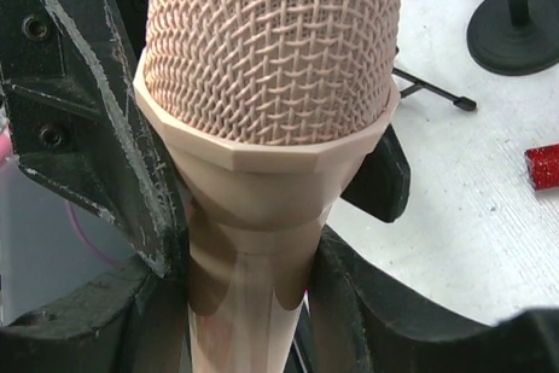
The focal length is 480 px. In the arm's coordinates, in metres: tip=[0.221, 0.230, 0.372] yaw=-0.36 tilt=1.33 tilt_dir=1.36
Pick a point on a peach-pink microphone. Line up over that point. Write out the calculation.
Peach-pink microphone: pixel (267, 93)
Where the gripper would land: (249, 230)
Offset right in the image ~ 0.046 m
Offset up in the image ~ -0.003 m
Image right, in the arm's axes = (cos(yaw), sin(yaw)) = (cos(-0.36), sin(-0.36)) = (0.936, -0.352)
Image up, in the arm's axes = (-sin(yaw), cos(yaw)) = (0.352, 0.936)
Move = offset right * image right + offset up * image up = 0.046 * (0.936, -0.352) + (-0.003) * (0.352, 0.936) = (0.042, -0.019) m
New position = tip + move = (0.221, 0.230) + (0.042, -0.019) = (0.263, 0.211) m
Distance to move = sqrt(0.042**2 + (-0.019)**2) = 0.046 m
Lined up before the move (within 0.02 m)? 0.046 >= 0.02, so no
